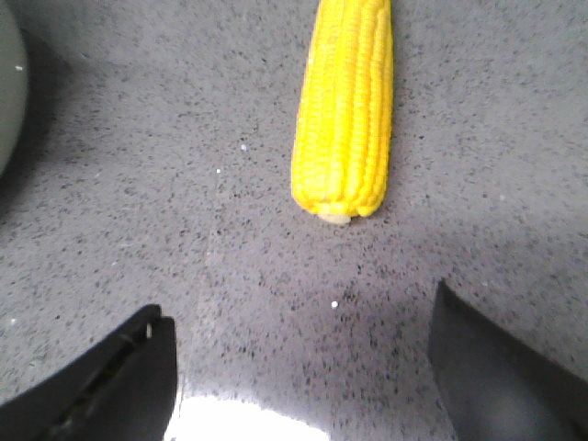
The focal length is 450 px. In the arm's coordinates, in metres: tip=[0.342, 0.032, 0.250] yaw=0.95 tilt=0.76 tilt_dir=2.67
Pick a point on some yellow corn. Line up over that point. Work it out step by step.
Yellow corn: at (342, 146)
Where the gripper would land: (337, 364)
Gap right in the image ≈ 0.010 m
Gap up in the image ≈ 0.099 m
Image right, in the arm's axes = (cos(yaw), sin(yaw)) = (cos(0.95), sin(0.95)) = (0.582, 0.813)
Image up, in the arm's axes = (-sin(yaw), cos(yaw)) = (-0.813, 0.582)
Move = gap right × image right + gap up × image up = 0.010 × (0.582, 0.813) + 0.099 × (-0.813, 0.582) = (-0.075, 0.066) m
New position = tip + move = (0.342, 0.032) + (-0.075, 0.066) = (0.267, 0.098) m
Length of the move = √((-0.075)² + 0.066²) = 0.100 m
Lined up already (within 0.02 m)? 0.100 ≥ 0.02, so no
